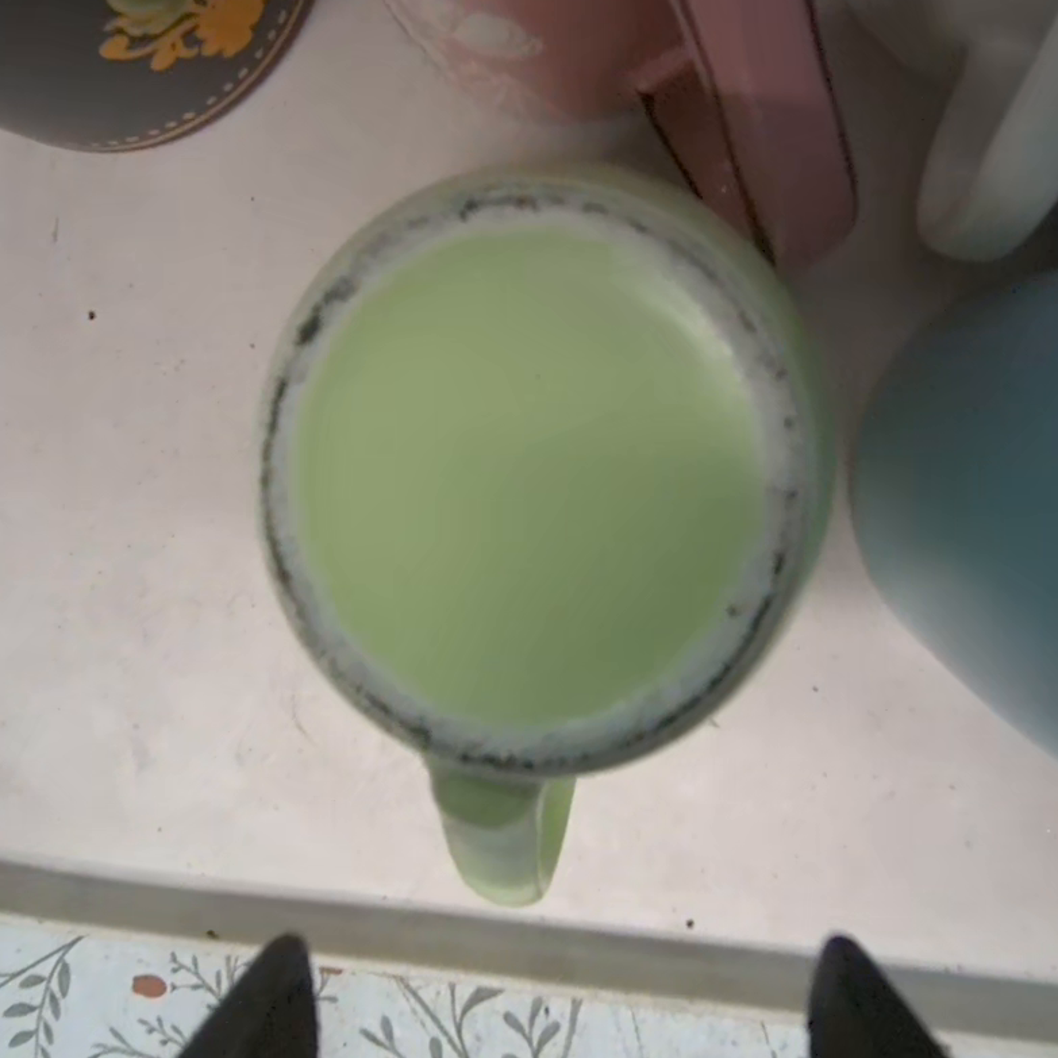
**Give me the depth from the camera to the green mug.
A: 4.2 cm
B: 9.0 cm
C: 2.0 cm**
B

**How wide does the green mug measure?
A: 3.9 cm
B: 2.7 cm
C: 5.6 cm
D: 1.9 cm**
C

